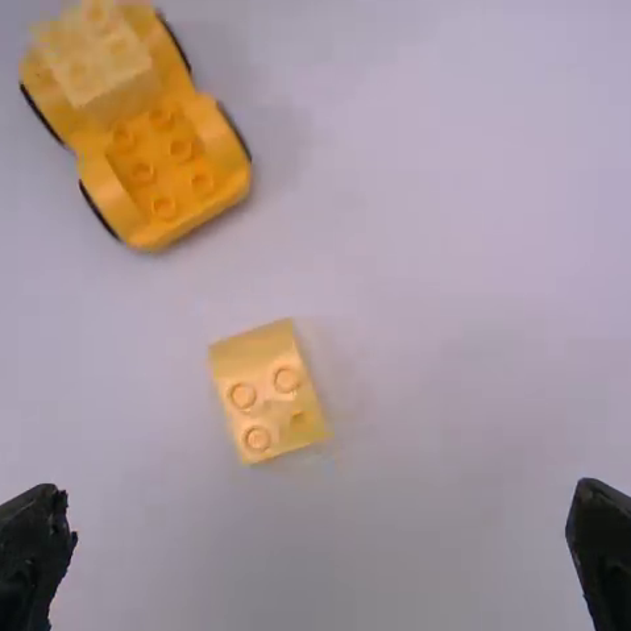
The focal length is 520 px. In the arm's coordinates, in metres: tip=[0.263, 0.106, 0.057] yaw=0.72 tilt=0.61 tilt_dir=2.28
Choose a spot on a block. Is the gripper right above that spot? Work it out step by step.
Block: at (270, 391)
Spot straight below the gripper: (317, 457)
Gap right in the picture ≈ -0.015 m
Gap up in the picture ≈ 0.024 m
Picture right, in the arm's axes = (cos(yaw), sin(yaw)) = (cos(0.72), sin(0.72)) = (0.752, 0.659)
Picture up, in the arm's axes = (-sin(yaw), cos(yaw)) = (-0.659, 0.752)
Move = gap right * picture right + gap up * picture up = -0.015 * (0.752, 0.659) + 0.024 * (-0.659, 0.752) = (-0.027, 0.008) m
New position = tip + move = (0.263, 0.106) + (-0.027, 0.008) = (0.236, 0.114) m
Length of the move = sqrt((-0.027)^2 + 0.008^2) = 0.028 m
Lined up (within 0.02 m)? 0.028 >= 0.02, so no
